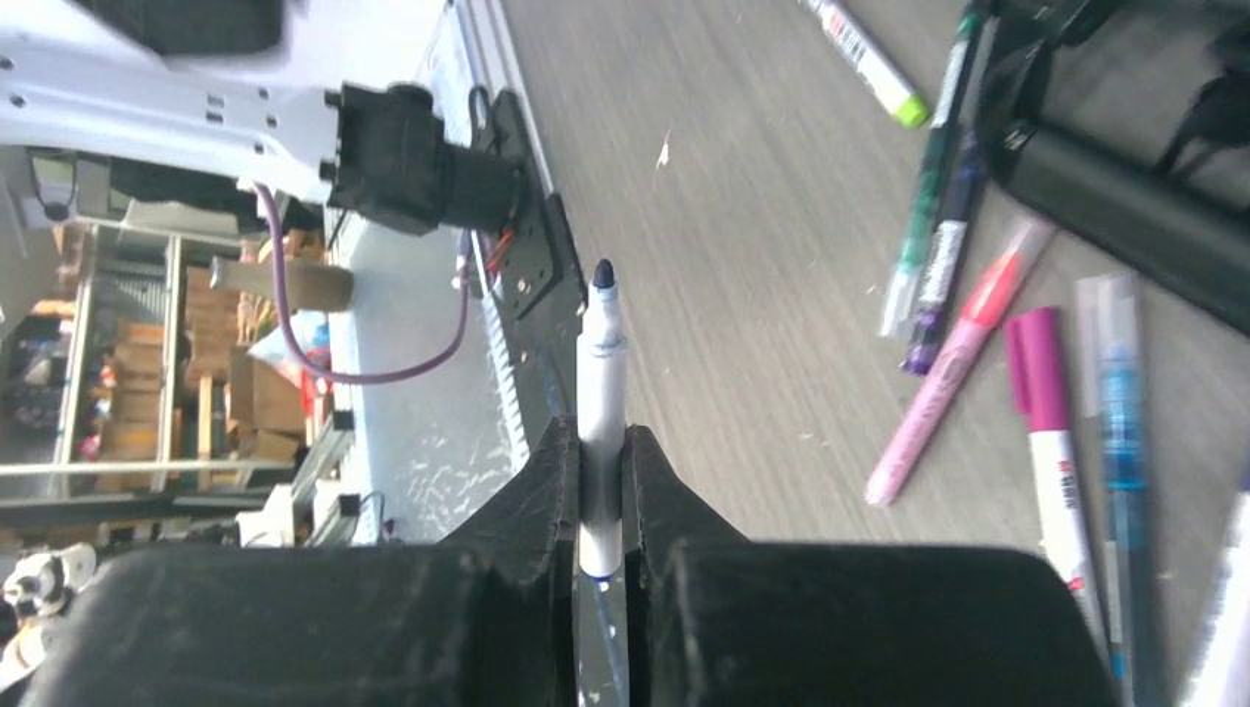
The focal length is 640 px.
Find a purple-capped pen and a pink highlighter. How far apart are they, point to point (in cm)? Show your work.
Purple-capped pen: at (970, 176), depth ≈ 23.0 cm
Pink highlighter: at (1031, 231), depth ≈ 21.4 cm
Gap in the image plane ≈ 2.6 cm
Depth gap = 23.0 − 21.4 = 1.6 cm
Straight-line distance = √(gap in the image plane² + depth gap²) = √(2.6² + 1.6²) = 3.1 cm
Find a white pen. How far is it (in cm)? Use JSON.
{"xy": [600, 339], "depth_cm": 11.1}
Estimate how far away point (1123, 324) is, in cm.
19.3
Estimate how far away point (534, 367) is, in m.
0.48
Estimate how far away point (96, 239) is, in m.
3.62
